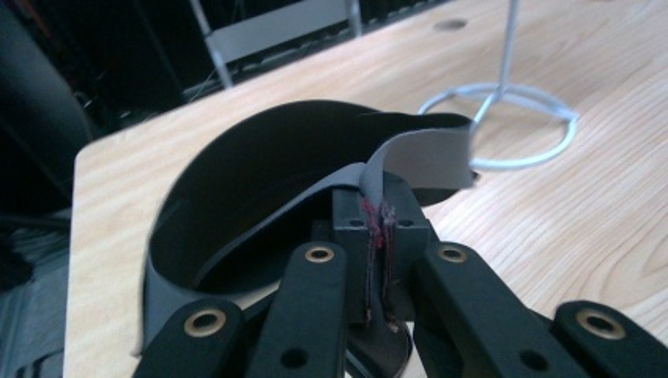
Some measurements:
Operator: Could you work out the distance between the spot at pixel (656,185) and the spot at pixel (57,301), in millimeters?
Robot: About 1409 millimeters apart.
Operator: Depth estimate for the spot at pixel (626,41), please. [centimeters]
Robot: Maybe 39.4 centimeters.
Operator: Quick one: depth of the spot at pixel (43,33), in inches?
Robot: 57.8 inches, roughly.
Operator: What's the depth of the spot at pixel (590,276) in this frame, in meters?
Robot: Somewhere near 0.198 meters.
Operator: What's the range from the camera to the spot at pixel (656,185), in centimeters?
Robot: The camera is 23.8 centimeters from the spot at pixel (656,185).
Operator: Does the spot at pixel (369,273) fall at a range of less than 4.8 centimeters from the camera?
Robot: Nope.
